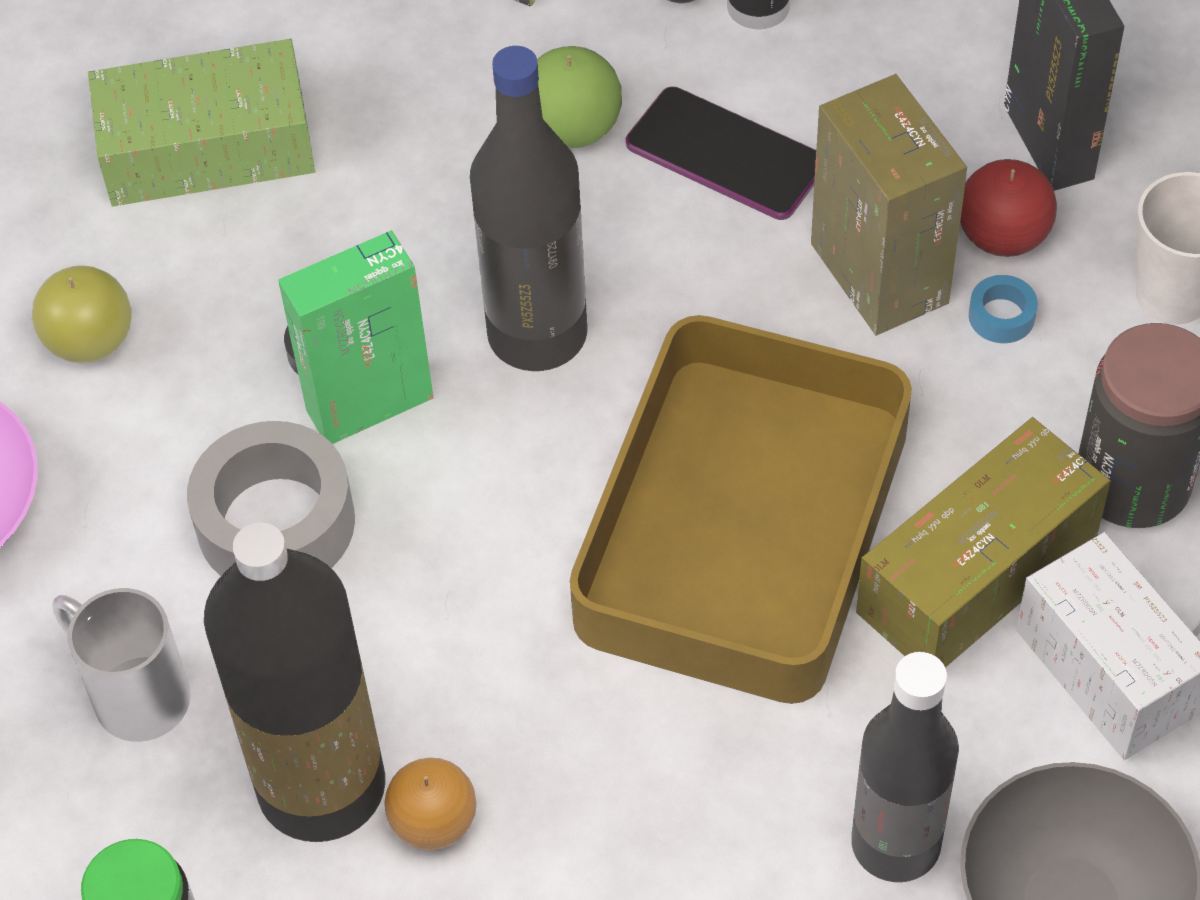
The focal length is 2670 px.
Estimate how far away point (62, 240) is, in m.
2.076
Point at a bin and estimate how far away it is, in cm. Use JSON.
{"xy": [741, 508], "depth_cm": 191.9}
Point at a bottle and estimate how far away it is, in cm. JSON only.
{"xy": [295, 687], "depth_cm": 161.0}
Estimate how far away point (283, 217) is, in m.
2.082
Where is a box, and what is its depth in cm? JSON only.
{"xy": [200, 122], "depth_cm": 205.6}
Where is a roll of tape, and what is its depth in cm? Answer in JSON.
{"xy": [1008, 292], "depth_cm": 200.9}
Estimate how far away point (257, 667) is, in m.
1.592
